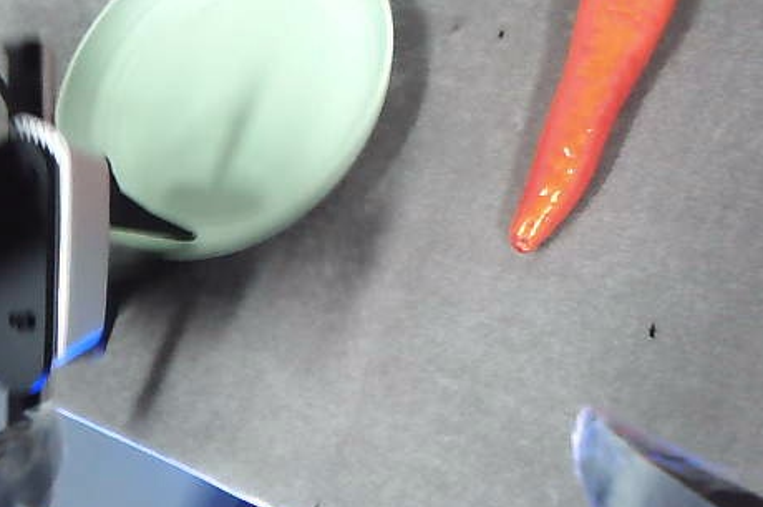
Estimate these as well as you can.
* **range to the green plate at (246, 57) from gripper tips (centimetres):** 33.5
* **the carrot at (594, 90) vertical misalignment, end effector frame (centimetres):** up 3.5
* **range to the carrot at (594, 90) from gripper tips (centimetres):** 24.1
